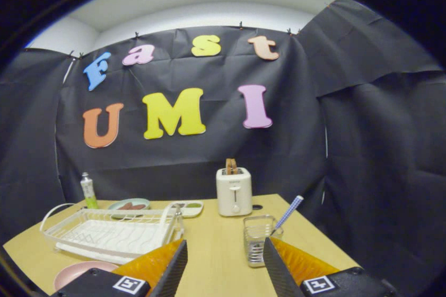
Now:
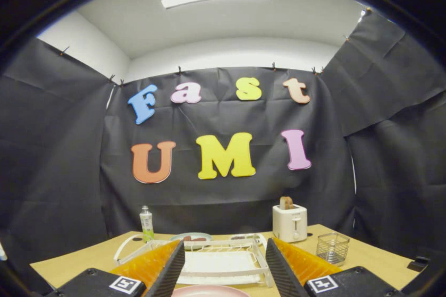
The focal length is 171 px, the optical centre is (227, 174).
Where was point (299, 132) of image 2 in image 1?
[261, 88]
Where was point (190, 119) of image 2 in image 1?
[139, 79]
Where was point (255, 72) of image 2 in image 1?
[218, 31]
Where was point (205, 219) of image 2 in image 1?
[151, 183]
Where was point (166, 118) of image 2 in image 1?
[116, 81]
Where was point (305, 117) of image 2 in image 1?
[270, 73]
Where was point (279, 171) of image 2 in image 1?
[234, 129]
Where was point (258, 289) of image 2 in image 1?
hidden
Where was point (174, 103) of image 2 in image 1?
[125, 66]
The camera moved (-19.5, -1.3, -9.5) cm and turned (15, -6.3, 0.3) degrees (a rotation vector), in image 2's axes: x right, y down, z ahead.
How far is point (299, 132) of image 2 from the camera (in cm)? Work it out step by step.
Same point in image 1: (261, 88)
Lens distortion: too large to triangulate
Depth ~ 106.1 cm
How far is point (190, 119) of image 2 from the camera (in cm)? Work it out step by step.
Same point in image 1: (139, 79)
Lens distortion: too large to triangulate
Depth ~ 106.6 cm
